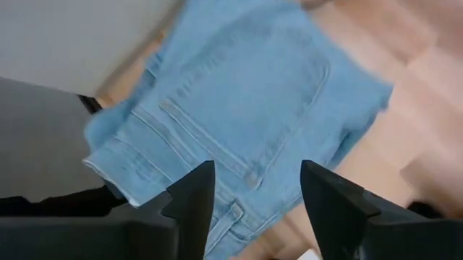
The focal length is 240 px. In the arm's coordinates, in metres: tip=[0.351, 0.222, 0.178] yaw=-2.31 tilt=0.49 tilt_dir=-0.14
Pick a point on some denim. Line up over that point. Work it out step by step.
Denim: pixel (246, 94)
Going straight down, the gripper lands at: (285, 153)
Offset right in the image ≈ -0.047 m
Offset up in the image ≈ 0.071 m
Image right, in the arm's axes = (cos(yaw), sin(yaw)) = (cos(-2.31), sin(-2.31)) = (-0.674, -0.739)
Image up, in the arm's axes = (-sin(yaw), cos(yaw)) = (0.739, -0.674)
Move = offset right * image right + offset up * image up = -0.047 * (-0.674, -0.739) + 0.071 * (0.739, -0.674) = (0.084, -0.013) m
New position = tip + move = (0.351, 0.222) + (0.084, -0.013) = (0.435, 0.209) m
Distance to move = sqrt(0.084^2 + (-0.013)^2) = 0.085 m
Lined up before moving (within 0.02 m)? 0.085 >= 0.02, so no
